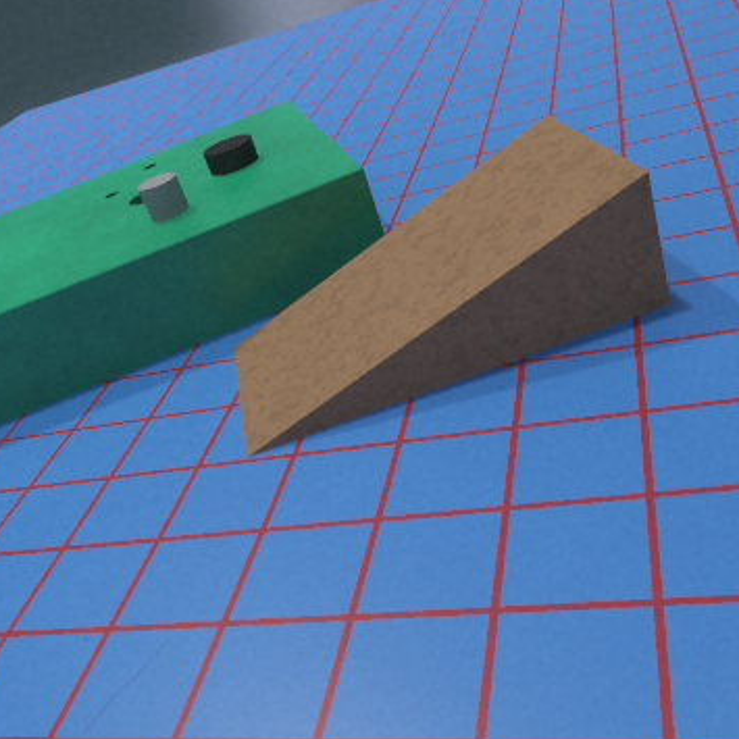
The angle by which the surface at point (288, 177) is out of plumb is 90 degrees.
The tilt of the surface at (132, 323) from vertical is 0 degrees.
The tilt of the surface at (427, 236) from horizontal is 18 degrees.
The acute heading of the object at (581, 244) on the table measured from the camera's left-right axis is 11 degrees.
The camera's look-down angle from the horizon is 29 degrees.
